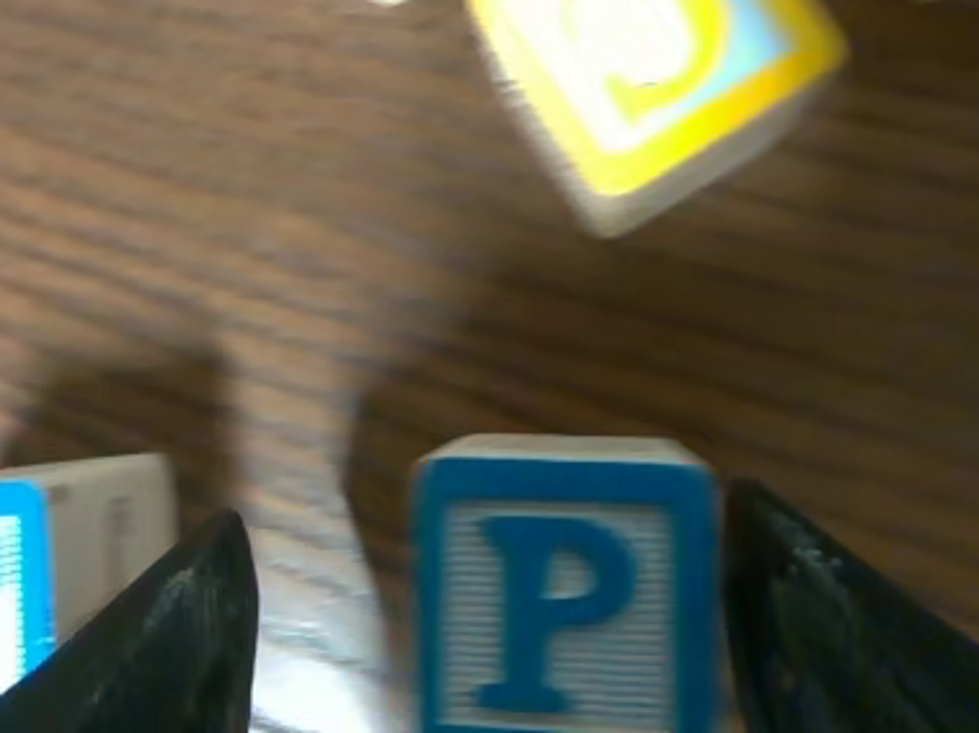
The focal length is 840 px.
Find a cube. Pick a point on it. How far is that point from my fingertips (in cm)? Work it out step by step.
Where the fingertips would meet: at (459, 571), depth ≈ 9.5 cm
Cube: at (564, 522), depth ≈ 8.4 cm
Ahead = object depth − fingertip depth = 8.4 − 9.5 = -1.1 cm
Right of the fingertips ≈ 1.1 cm
Down from the fingertips ≈ -0.9 cm
Distance = √(ahead² + right² + down²) = √((-1.1)² + 1.1² + (-0.9)²) = 1.8 cm
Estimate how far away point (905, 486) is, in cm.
10.9
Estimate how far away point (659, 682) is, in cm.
8.1
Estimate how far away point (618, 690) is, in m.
0.081
